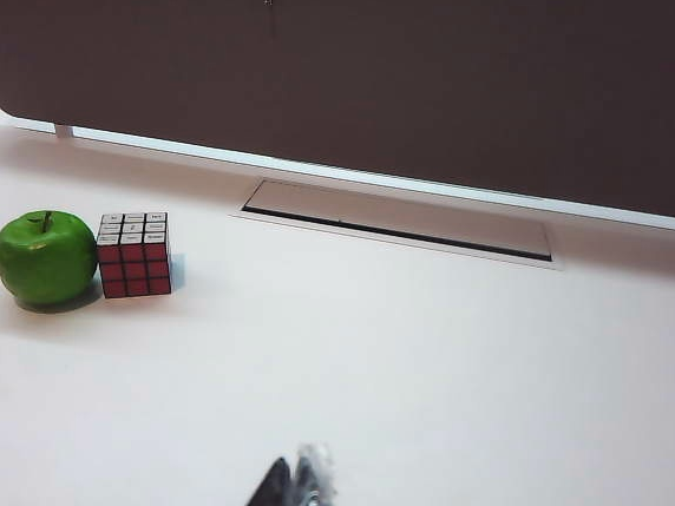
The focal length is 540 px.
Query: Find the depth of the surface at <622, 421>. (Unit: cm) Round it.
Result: Approximately 42 centimeters.
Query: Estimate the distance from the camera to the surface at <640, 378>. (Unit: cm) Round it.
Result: Approximately 46 centimeters.
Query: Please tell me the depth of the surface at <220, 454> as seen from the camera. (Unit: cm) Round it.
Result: Approximately 36 centimeters.
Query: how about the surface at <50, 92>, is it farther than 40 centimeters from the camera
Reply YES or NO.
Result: YES.
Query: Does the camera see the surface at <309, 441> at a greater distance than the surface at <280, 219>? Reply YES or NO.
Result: NO.
